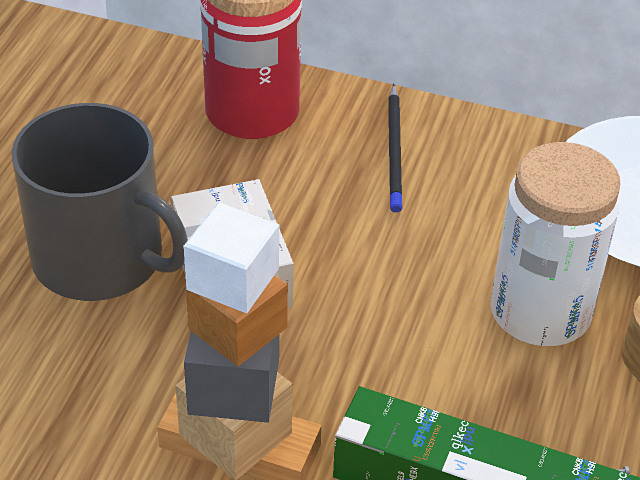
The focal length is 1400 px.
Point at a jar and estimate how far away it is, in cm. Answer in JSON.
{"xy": [555, 243], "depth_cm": 84.8}
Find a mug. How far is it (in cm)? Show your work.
Position in the image: (98, 225)
Opposite edges: (58, 107), (124, 293)
Span in the image = sqrt((124 - 58)^2 + (293 - 107)^2) = 197 px
Physical span: about 13.2 cm
Depth = focal length * physical span / span in the image = 1400 * 13.2 / 197 = 93.8 cm
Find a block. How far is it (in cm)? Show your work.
Position in the image: (232, 257)
Opposite edges: (214, 300), (248, 213)
Span in the image = sqrt((248 - 214)^2 + (300 - 213)^2) = 93 px
Physical span: about 4.9 cm
Depth = focal length * physical span / span in the image = 1400 * 4.9 / 93 = 73.8 cm
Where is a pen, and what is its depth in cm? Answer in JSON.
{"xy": [395, 151], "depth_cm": 104.1}
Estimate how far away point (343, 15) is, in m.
1.465
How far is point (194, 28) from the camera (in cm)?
154.4
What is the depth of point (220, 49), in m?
0.999
